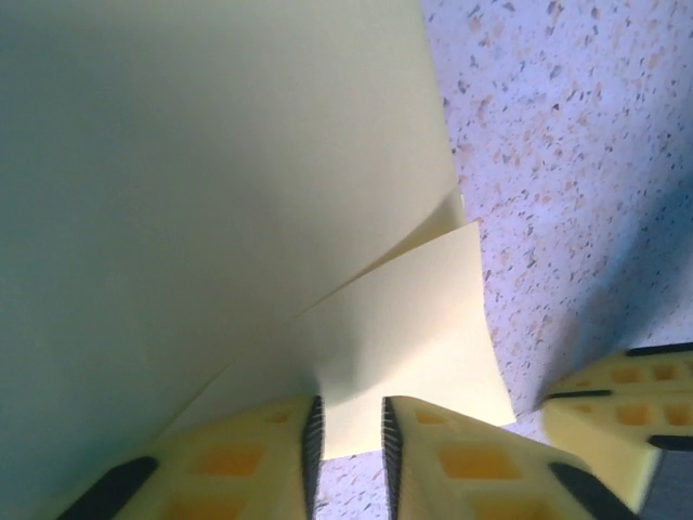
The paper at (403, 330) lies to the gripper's right.
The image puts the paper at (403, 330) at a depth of 0.10 m.
